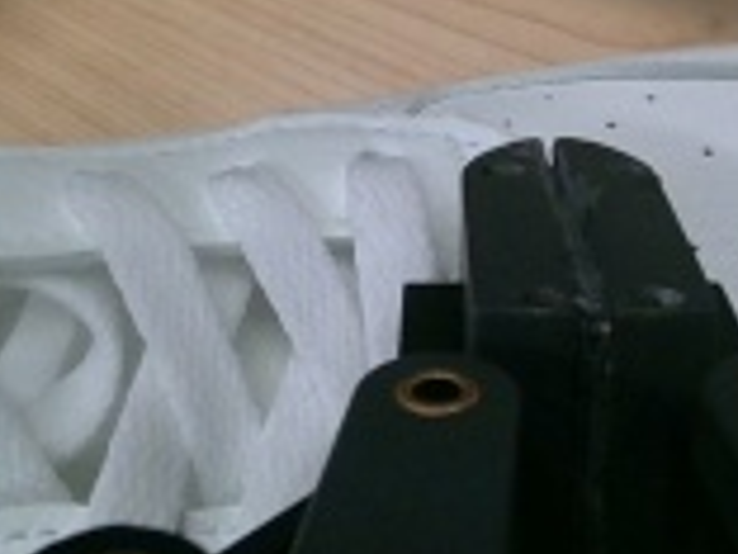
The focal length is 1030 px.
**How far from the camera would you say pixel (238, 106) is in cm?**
21.2 cm

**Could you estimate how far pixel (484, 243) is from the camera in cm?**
8.9 cm

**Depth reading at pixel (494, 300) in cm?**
8.0 cm

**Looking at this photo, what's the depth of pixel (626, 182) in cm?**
10.1 cm

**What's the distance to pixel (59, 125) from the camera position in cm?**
22.5 cm

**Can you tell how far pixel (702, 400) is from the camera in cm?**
7.2 cm

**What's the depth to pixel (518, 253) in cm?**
8.7 cm

